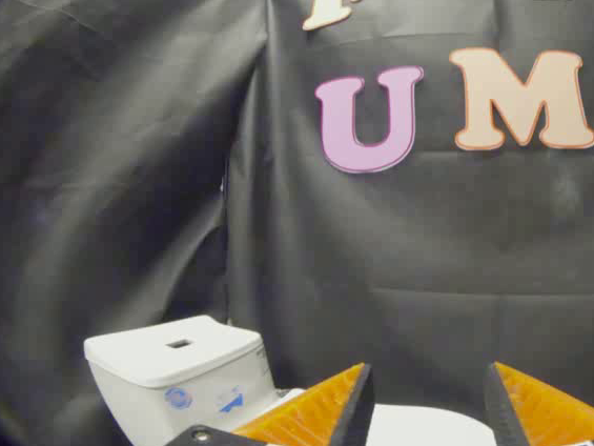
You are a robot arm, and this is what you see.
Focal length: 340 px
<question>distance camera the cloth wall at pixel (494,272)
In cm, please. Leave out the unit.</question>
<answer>64.4</answer>
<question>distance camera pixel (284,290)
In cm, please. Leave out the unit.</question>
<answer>93.1</answer>
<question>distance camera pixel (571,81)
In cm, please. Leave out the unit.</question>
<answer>57.9</answer>
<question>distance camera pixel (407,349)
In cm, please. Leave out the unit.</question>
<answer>73.8</answer>
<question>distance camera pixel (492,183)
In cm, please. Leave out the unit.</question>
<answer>67.2</answer>
